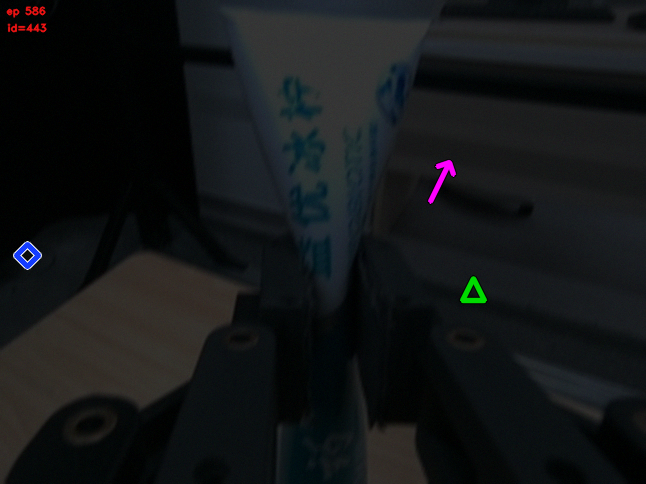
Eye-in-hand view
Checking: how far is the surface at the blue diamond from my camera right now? 145 centimeters
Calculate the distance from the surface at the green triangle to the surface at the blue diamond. 150 centimeters
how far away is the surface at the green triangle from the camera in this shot 140 centimeters
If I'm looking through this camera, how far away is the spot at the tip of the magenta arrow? 130 centimeters
